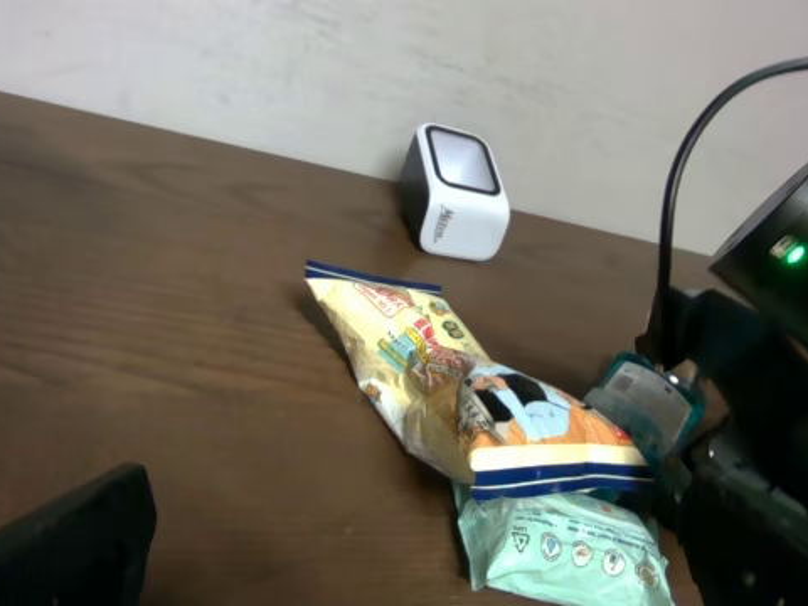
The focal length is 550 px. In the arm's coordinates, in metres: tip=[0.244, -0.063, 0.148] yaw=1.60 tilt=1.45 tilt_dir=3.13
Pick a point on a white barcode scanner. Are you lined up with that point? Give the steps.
White barcode scanner: at (455, 207)
Where the gripper would land if lowered straight down: below the image
Error right in the image ~ 0.076 m
Error up in the image ~ 0.396 m
Image right, in the arm's axes = (cos(yaw), sin(yaw)) = (cos(1.60), sin(1.60)) = (-0.029, 1.000)
Image up, in the arm's axes = (-sin(yaw), cos(yaw)) = (-1.000, -0.029)
Move = error right * image right + error up * image up = 0.076 * (-0.029, 1.000) + 0.396 * (-1.000, -0.029) = (-0.398, 0.065) m
Goal = tip + move = (0.244, -0.063) + (-0.398, 0.065) = (-0.154, 0.002) m
Length of the move = sqrt((-0.398)**2 + 0.065**2) = 0.403 m
Lined up (within 0.02 m)? 0.403 >= 0.02, so no
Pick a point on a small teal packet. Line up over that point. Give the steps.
Small teal packet: at (561, 549)
Where the gripper would land if lowered straight down: below the image
Error right in the image ~ 0.124 m
Error up in the image ~ 0.093 m
Image right, in the arm's axes = (cos(yaw), sin(yaw)) = (cos(1.60), sin(1.60)) = (-0.029, 1.000)
Image up, in the arm's axes = (-sin(yaw), cos(yaw)) = (-1.000, -0.029)
Move = error right * image right + error up * image up = 0.124 * (-0.029, 1.000) + 0.093 * (-1.000, -0.029) = (-0.097, 0.121) m
Goal = tip + move = (0.244, -0.063) + (-0.097, 0.121) = (0.147, 0.058) m
Length of the move = sqrt((-0.097)**2 + 0.121**2) = 0.155 m
Already lined up (within 0.02 m)? 0.155 >= 0.02, so no
